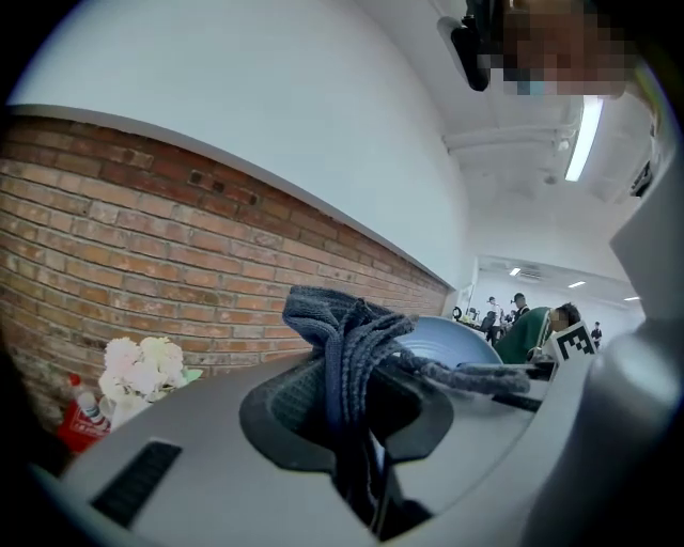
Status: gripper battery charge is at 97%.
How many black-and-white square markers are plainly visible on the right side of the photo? One marker
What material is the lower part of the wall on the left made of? Reddish-brown brick
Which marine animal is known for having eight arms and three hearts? The octopus
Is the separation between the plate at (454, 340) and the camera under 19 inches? Yes.
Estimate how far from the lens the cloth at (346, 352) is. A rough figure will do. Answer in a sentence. Measured from the camera, the cloth at (346, 352) is 4 inches away.
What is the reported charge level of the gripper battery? The gripper battery charge is reported at 97%.
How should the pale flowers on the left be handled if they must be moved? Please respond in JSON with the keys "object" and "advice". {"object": "pale flowers", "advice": "Move them gently by their base or container, and avoid squeezing the petals."}
